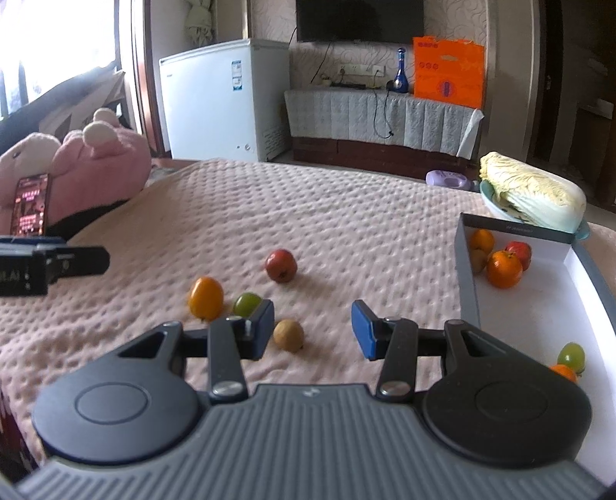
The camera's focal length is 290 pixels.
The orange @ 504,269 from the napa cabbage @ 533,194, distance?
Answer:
18.3 cm
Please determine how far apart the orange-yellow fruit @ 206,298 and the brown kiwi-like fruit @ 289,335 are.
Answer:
7.8 cm
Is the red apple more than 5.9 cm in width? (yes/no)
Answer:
No
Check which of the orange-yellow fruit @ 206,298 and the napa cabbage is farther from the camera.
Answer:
The napa cabbage
